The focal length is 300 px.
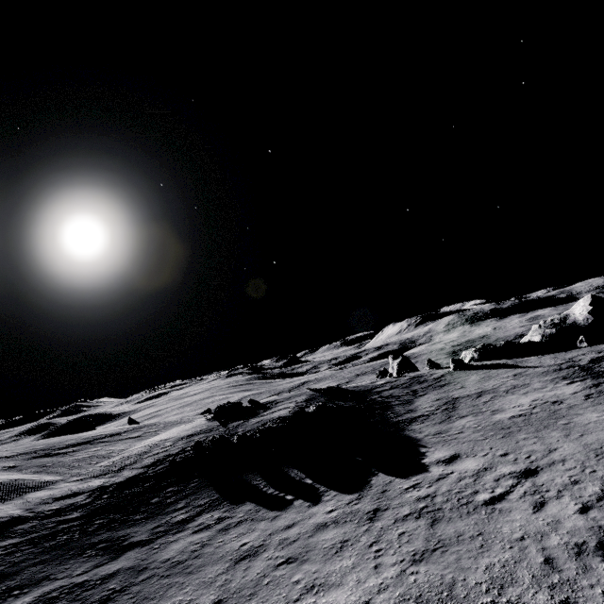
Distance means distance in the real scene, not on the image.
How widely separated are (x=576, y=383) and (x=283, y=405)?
21.6 meters

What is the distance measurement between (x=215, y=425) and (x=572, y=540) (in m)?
23.6

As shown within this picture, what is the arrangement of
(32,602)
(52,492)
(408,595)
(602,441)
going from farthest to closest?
(52,492) > (602,441) > (32,602) > (408,595)

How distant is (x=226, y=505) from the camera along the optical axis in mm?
14156

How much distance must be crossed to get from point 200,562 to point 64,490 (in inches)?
572

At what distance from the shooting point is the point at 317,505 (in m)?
12.4

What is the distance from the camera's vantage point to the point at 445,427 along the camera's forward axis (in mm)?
17594

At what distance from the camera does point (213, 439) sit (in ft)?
67.4

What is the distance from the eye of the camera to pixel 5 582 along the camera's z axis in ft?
36.1

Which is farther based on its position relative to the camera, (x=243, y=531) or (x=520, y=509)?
(x=243, y=531)

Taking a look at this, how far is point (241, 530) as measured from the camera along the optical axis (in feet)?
38.5

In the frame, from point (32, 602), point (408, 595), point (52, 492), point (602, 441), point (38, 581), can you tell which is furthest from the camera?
point (52, 492)

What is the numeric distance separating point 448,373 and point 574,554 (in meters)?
25.6

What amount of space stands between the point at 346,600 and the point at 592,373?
23.6 meters

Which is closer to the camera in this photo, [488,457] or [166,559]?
[166,559]

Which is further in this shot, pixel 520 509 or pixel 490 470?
pixel 490 470

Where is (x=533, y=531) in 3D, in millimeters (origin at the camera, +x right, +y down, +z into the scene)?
(6317, 6266, 8234)

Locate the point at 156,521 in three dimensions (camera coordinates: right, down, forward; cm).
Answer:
(-671, 1010, 1390)

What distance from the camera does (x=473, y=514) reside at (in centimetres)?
954

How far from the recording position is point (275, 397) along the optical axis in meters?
32.6

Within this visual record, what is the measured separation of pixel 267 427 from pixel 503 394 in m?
16.4

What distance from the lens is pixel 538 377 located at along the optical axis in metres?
23.0

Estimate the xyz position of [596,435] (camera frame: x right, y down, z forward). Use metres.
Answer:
(12.38, 5.61, 12.68)
